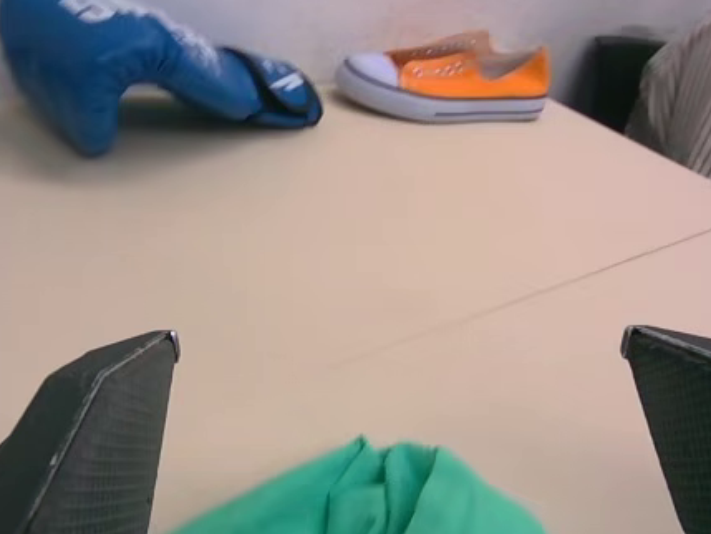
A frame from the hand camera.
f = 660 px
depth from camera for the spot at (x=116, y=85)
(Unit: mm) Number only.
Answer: 451
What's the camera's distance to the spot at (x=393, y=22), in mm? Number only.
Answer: 775
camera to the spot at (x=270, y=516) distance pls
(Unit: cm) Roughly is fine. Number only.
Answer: 23
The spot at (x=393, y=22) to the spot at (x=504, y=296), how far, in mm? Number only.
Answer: 452
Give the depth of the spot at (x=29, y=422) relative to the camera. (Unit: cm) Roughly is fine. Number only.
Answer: 7
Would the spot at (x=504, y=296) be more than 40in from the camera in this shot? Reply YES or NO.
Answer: NO
